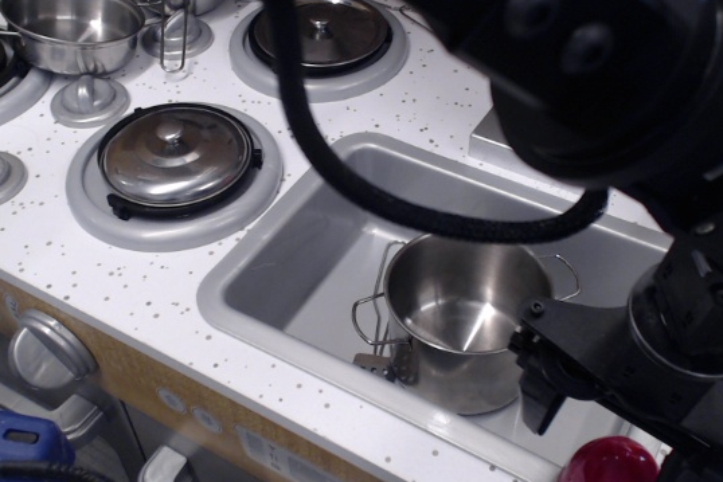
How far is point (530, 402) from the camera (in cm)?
31.7
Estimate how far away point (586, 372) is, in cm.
30.4
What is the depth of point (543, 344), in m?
0.302
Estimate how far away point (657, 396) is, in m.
0.270
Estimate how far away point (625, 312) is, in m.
0.299
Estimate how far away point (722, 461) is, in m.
0.282
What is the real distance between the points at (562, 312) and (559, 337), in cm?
1.1
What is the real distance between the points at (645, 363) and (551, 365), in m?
0.046
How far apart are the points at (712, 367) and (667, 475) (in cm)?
10.7
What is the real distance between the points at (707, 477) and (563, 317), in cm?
7.2
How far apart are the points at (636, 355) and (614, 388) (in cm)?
2.5
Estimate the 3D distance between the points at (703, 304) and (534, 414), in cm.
11.8
